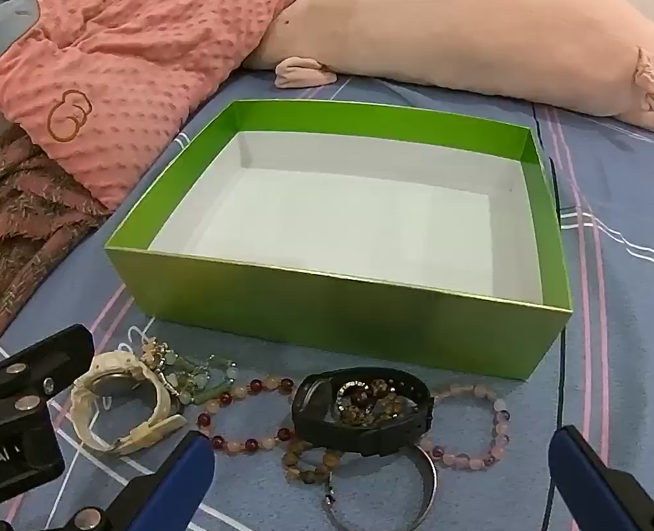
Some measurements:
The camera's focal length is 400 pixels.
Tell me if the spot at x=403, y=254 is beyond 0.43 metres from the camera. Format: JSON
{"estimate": false}
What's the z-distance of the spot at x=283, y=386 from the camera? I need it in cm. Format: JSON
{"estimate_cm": 23}
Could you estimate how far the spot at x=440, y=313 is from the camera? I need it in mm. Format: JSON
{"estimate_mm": 198}
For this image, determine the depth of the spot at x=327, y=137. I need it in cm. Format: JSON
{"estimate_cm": 38}
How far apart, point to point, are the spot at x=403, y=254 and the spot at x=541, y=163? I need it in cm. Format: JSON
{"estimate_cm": 13}
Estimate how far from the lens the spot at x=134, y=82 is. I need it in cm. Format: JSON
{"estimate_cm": 41}
